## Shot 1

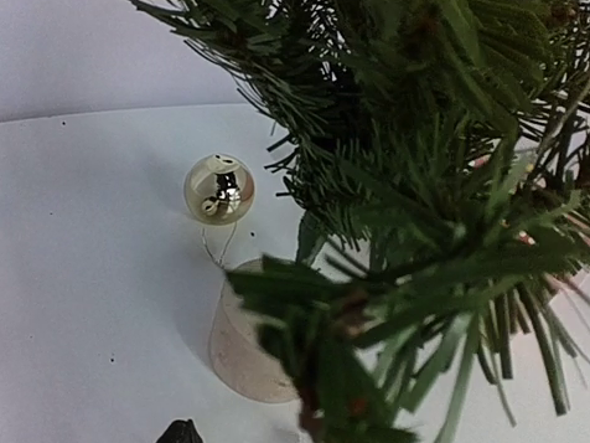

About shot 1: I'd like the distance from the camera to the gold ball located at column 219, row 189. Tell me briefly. Estimated at 0.318 m.
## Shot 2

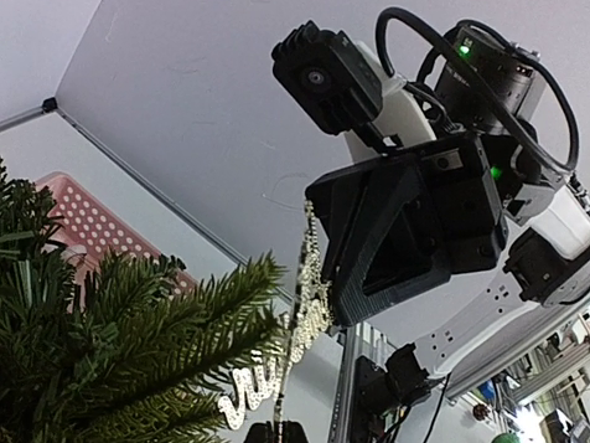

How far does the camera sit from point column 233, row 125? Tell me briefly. Close to 0.685 m.
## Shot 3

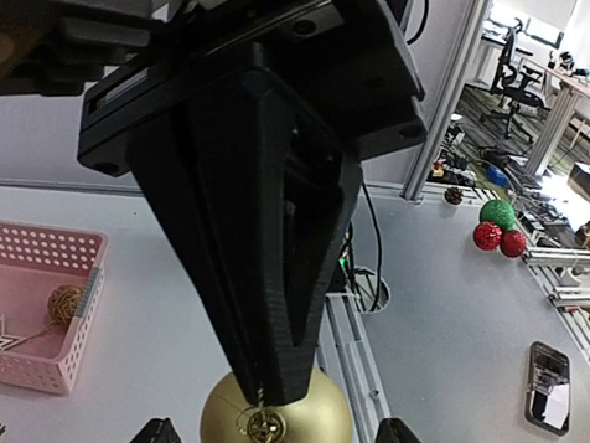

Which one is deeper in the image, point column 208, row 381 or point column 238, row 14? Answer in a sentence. It's point column 208, row 381.
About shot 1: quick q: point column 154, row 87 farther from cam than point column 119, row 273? yes
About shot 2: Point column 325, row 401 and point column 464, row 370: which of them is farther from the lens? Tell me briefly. Farther: point column 464, row 370
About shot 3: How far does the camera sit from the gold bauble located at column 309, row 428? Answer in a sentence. The gold bauble located at column 309, row 428 sits about 0.110 m away.
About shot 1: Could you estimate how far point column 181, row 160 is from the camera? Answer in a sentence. I'd say 0.407 m.
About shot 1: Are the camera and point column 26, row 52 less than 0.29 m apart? no
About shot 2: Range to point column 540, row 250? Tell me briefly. Approximately 0.478 m.
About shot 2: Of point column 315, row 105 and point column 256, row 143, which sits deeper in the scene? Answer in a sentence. I'd go with point column 256, row 143.
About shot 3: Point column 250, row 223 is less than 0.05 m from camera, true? no
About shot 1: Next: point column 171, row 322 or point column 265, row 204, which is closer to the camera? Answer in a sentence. Point column 171, row 322 sits closer.
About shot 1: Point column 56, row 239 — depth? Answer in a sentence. Its depth is about 0.274 m.
